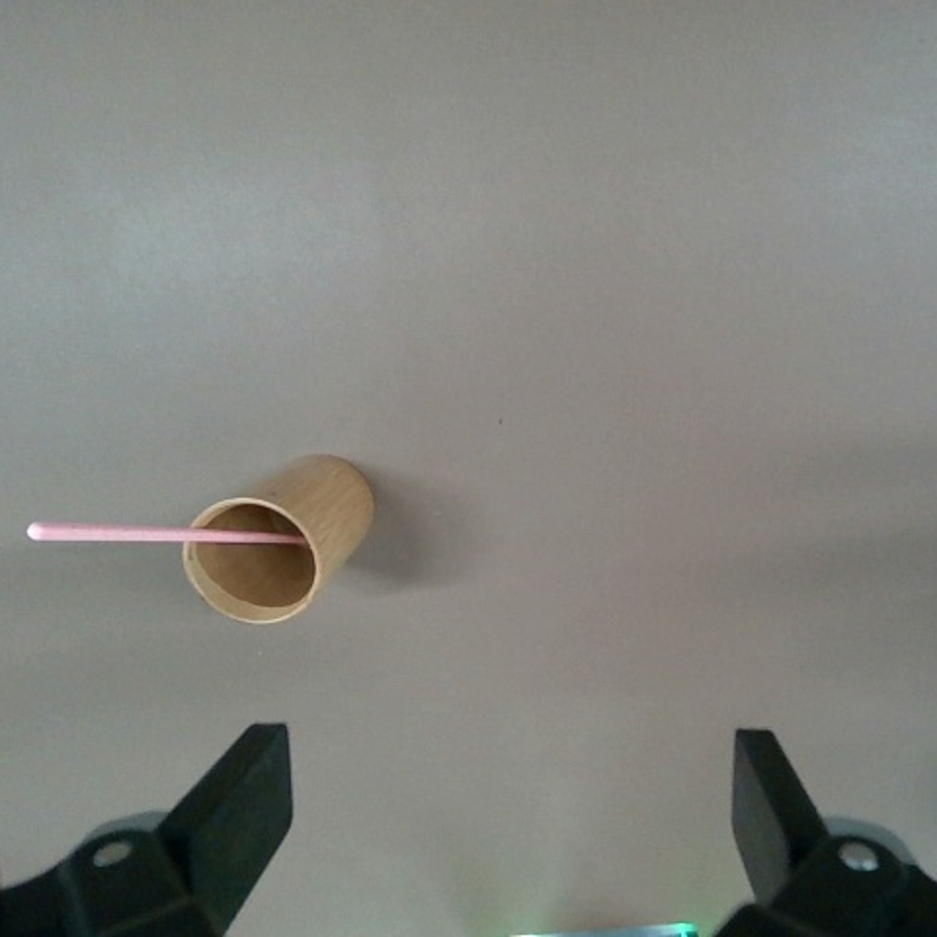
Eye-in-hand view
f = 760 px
If a marble started at the holder located at (276, 541) and rolled straight toward the left edge of the photo, would it cross the photo's centre line? Return JSON.
=> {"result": "no"}
Suppose the chopstick located at (137, 531) gets nudged to the right in the picture; would it end up more centred? Return JSON.
=> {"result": "yes"}
Placing a thin print of this photo face down on a lightbox and looking down through the paper, which side would the chopstick located at (137, 531) appear on: right or left? Return JSON.
=> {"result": "right"}
